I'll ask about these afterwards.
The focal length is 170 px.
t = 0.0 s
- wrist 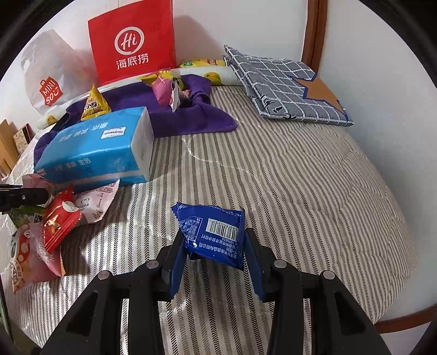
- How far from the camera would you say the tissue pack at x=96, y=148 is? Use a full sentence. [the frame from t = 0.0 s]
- Relative to the camera, the tissue pack at x=96, y=148 sits at a depth of 12 centimetres.
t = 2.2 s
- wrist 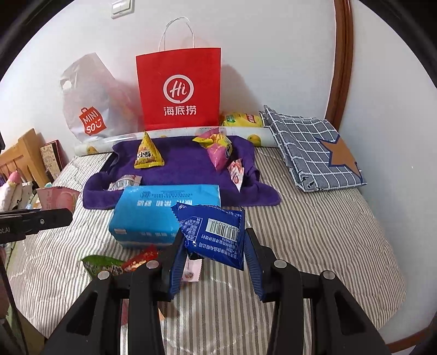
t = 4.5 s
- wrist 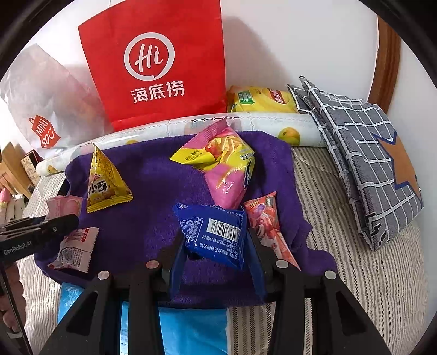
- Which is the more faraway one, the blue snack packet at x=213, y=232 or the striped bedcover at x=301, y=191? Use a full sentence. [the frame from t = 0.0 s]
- For the blue snack packet at x=213, y=232 versus the striped bedcover at x=301, y=191, the deeper object is the striped bedcover.
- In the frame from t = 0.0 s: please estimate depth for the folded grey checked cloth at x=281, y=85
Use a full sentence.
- The picture puts the folded grey checked cloth at x=281, y=85 at a depth of 31 centimetres.
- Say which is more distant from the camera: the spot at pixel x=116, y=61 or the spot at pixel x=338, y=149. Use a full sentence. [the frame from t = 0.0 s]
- Between the spot at pixel x=116, y=61 and the spot at pixel x=338, y=149, the greater distance from the camera belongs to the spot at pixel x=116, y=61.
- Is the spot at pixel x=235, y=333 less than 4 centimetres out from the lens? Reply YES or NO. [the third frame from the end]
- NO
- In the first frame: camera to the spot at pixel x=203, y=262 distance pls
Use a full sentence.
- The depth of the spot at pixel x=203, y=262 is 13 centimetres.
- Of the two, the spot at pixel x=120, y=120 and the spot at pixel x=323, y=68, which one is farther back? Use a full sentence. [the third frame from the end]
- Ranking the spot at pixel x=120, y=120 and the spot at pixel x=323, y=68 by depth, the farther comes out as the spot at pixel x=323, y=68.
